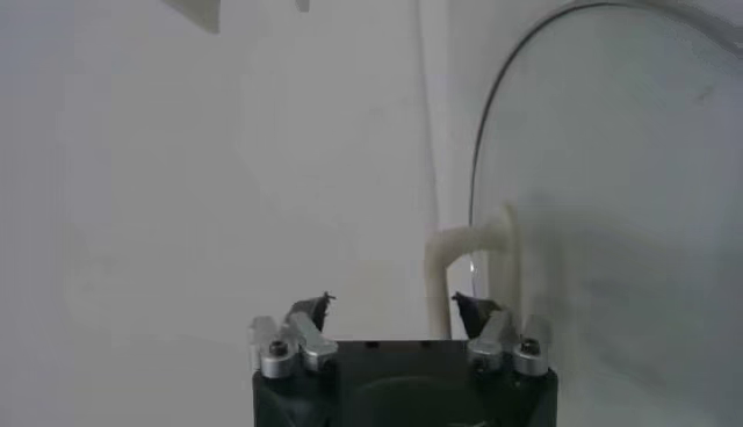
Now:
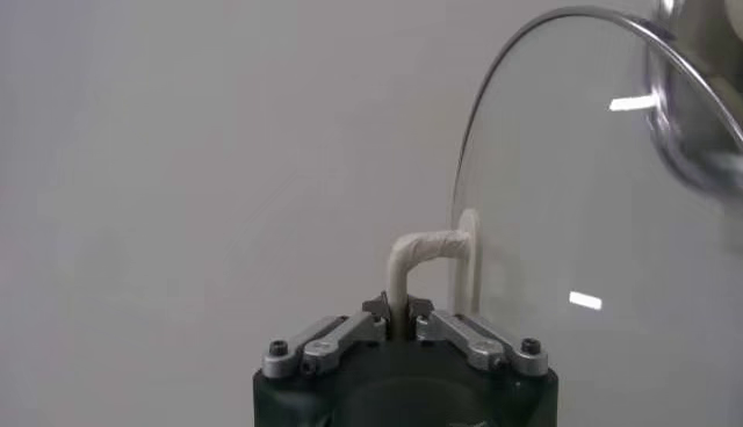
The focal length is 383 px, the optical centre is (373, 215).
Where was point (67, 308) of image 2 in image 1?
out of view
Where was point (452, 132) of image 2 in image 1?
[97, 35]
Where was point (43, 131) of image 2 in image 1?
out of view
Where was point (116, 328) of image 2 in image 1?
out of view
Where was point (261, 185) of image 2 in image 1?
out of view
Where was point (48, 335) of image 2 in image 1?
out of view
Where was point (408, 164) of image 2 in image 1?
[56, 77]
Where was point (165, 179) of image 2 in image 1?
out of view
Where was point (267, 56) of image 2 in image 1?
out of view
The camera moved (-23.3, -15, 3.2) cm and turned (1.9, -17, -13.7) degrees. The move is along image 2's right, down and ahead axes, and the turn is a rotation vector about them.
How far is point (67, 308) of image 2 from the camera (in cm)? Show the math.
Match in image 1: out of view, so can't triangulate
Depth by eye ≈ 59.7 cm
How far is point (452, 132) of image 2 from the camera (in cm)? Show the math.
Match in image 1: (97, 35)
Lens distortion: small
Corrected for the turn = (97, 35) rotated by (-1.9, 17, 13.7) degrees = (284, 33)
Shift in x = 284 - 452 = -168 px
Pixels from centre = 284 - 373 = -89 px
Depth = (focal length * move right - pixels from centre * move ahead) / shift = (383 * (-23.3) - (-89) * 3.2) / (-168) = (-8923.9 - (-284.8)) / (-168) = -8639.1 / (-168) = 51.4 cm
